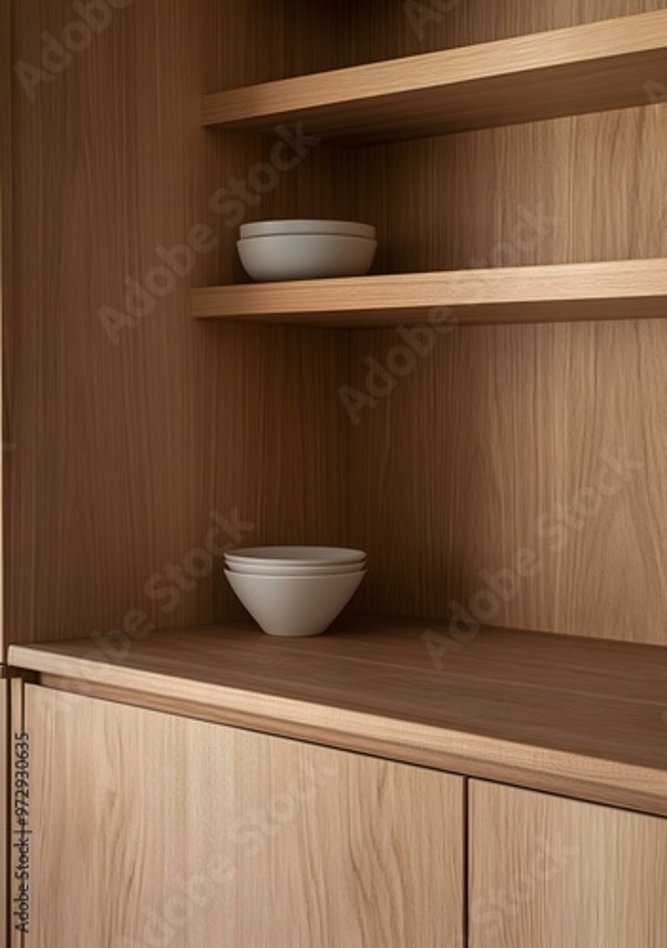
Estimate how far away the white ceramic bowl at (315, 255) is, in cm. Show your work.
Edges: (240, 260), (375, 252)
True size ≈ 18.3 cm
Apparent size = √((375 - 240)² + (260 - 252)²) = 135 px
Focal length ≈ 1490 px
Depth = focal length · true size / apparent size = 1490 · 18.3 / 135 = 202.0 cm
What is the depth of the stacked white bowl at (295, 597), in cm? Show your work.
Edges: (223, 571), (365, 571)
True size ≈ 19.0 cm
Apparent size = 365 - 223 = 142 px
Depth = focal length · true size / apparent size = 1490 · 19.0 / 142 = 199.4 cm
